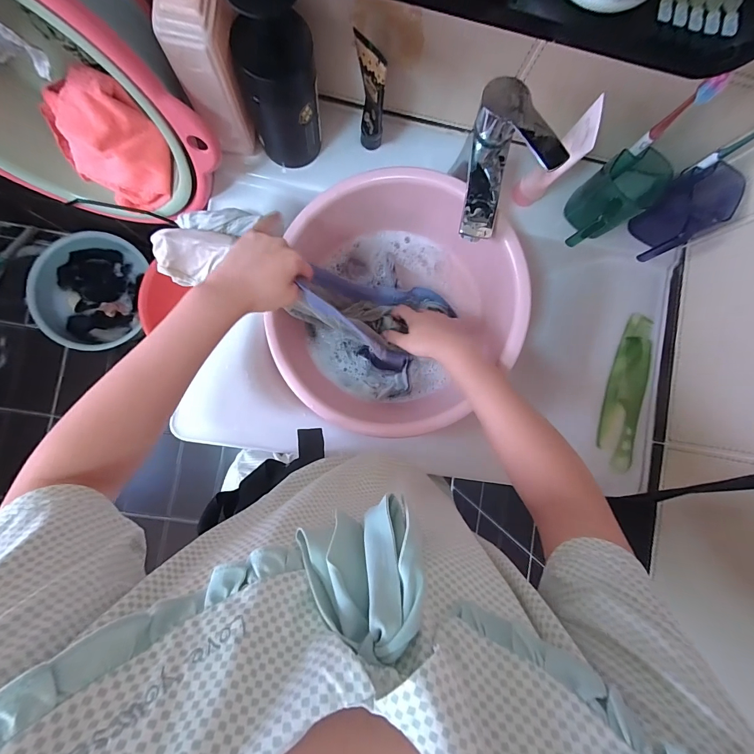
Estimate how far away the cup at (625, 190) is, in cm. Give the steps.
Edges: (565, 244), (667, 160)
True span ≈ 18.1 cm
Span in pixels = √((667 − 565)² + (244 − 160)²) = 132 px
Focal length ≈ 350 px
Distance from the camera = focal length × true span / span in pixels = 350 × 18.1 / 132 = 48.0 cm
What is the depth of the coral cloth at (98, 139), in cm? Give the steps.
Edges: (60, 80), (162, 206)
True span ≈ 22.1 cm
Span in pixels = √((162 − 60)² + (206 − 80)²) = 162 px
Distance from the camera = focal length × true span / span in pixels = 350 × 22.1 / 162 = 47.7 cm
